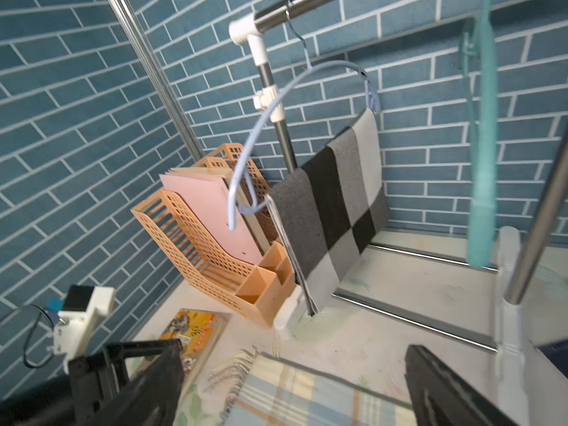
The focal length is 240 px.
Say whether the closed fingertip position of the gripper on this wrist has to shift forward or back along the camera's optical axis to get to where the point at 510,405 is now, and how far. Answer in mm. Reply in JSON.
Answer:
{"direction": "forward", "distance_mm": 211}

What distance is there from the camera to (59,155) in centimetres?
57.3

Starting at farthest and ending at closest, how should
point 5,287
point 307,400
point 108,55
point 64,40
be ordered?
point 108,55, point 64,40, point 5,287, point 307,400

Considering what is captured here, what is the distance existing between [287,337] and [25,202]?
629mm

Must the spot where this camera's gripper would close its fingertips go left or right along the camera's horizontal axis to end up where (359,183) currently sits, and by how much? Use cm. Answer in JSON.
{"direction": "right", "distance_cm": 14.5}

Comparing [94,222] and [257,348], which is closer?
[257,348]

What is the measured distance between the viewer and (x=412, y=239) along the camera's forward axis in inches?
24.35

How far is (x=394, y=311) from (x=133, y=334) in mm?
715

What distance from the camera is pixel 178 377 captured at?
3.81 inches

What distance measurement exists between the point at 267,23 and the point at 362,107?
0.280 meters

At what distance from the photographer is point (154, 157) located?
755 mm

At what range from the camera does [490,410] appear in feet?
0.192

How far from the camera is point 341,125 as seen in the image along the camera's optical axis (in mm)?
581

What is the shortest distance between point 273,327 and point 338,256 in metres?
0.224

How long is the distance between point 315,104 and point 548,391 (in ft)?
2.045

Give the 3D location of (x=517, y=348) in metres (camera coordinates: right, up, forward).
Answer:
(0.353, -0.192, 0.349)

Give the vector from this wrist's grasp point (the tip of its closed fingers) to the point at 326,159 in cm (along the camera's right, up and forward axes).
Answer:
(6.9, 13.5, 30.2)

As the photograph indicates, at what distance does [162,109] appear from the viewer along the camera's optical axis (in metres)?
0.768

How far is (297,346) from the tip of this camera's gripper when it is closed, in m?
0.446

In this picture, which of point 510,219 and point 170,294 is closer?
point 510,219

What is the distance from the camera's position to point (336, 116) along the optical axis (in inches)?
22.60

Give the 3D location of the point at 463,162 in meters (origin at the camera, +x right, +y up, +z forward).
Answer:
(0.382, 0.099, 0.505)

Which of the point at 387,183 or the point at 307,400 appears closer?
the point at 307,400

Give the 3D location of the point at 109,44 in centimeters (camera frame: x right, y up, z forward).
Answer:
(-45.7, 41.1, 65.0)

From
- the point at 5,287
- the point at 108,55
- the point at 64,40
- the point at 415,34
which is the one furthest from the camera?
the point at 108,55

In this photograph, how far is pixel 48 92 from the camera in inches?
21.92

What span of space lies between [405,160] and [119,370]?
2.028 ft
